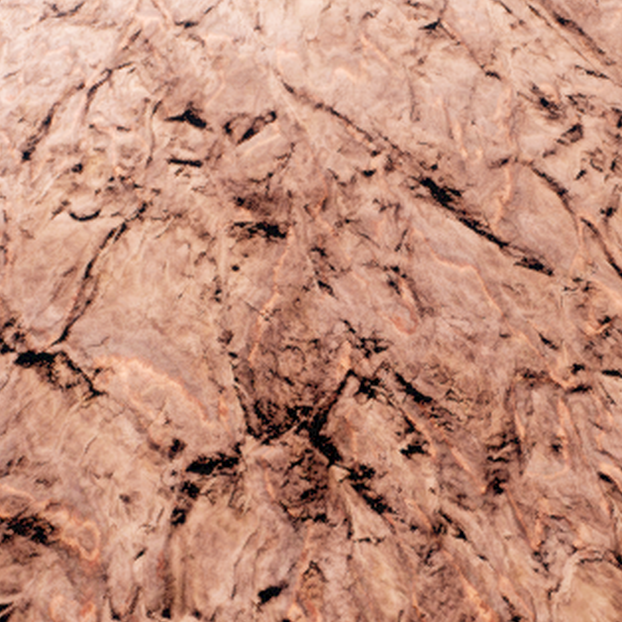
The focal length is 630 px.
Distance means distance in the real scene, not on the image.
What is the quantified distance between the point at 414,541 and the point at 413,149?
223 cm

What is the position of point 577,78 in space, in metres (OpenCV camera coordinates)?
(1.60, -1.37, 3.80)

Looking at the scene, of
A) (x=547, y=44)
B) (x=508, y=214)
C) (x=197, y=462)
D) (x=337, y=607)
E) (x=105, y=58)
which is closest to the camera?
(x=337, y=607)

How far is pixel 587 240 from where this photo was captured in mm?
3134

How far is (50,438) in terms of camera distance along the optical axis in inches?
126

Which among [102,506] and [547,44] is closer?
[102,506]

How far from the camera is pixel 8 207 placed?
4407mm

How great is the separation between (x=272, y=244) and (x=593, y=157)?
1.82 metres

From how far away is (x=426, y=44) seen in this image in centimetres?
416

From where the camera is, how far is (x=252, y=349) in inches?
125

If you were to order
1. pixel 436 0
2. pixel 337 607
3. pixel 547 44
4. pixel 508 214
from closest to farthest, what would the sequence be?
pixel 337 607 < pixel 508 214 < pixel 547 44 < pixel 436 0

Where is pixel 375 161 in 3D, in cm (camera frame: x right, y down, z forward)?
(39, -81, 371)

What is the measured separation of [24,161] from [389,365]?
295 cm

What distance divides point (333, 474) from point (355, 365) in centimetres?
55

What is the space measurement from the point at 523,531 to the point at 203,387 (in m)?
1.63

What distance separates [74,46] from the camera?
5345 mm

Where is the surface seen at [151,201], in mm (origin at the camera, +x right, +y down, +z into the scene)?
(-854, -581, 3998)

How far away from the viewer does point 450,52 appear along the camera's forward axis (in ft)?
13.4

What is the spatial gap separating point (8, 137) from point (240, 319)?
2533 mm

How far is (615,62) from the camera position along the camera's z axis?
3812 millimetres

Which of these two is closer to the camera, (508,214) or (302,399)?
(302,399)

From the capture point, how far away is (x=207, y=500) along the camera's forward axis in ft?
9.05

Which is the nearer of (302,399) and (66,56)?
(302,399)
